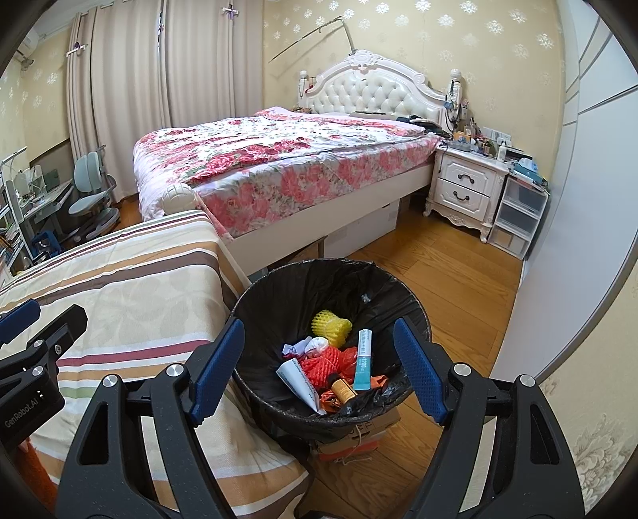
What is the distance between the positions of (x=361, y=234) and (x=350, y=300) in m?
0.944

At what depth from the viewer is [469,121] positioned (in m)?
1.451

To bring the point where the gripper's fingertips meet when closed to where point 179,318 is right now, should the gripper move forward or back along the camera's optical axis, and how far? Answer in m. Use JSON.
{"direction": "forward", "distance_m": 0.089}

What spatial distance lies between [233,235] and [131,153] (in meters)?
2.390

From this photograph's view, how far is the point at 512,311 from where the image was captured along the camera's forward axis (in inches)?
36.90

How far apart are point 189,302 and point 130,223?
2225 millimetres

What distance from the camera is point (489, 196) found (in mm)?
1291

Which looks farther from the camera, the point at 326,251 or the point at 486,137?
the point at 486,137

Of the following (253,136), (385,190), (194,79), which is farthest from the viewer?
(194,79)

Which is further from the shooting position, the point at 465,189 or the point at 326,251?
the point at 465,189

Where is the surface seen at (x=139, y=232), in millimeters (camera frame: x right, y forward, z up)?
(-335, 366, 47)

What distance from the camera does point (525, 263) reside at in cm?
123.1

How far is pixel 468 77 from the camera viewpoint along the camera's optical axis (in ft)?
4.173

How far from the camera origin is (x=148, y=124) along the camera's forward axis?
6.185 feet

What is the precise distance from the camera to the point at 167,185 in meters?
0.586

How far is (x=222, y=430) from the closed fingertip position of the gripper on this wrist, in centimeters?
12.0

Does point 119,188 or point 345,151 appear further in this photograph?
point 119,188

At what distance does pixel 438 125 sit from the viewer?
1.507 m

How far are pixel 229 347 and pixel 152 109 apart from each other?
2966mm

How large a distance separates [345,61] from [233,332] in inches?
105.63

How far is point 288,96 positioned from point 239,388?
3343 mm

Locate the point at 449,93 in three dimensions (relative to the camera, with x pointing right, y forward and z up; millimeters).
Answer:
(1002, 1390, 1268)

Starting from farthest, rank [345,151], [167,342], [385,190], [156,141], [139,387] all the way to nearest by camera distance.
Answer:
[156,141]
[385,190]
[345,151]
[167,342]
[139,387]

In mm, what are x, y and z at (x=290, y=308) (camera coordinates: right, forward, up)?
(-48, 402, -85)

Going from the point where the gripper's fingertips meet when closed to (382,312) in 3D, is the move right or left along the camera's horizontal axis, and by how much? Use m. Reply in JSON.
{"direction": "right", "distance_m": 0.095}

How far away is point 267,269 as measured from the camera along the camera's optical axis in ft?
3.176

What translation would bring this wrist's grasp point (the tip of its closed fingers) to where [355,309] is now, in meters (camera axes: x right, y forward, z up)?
(0.059, 0.284, -0.051)
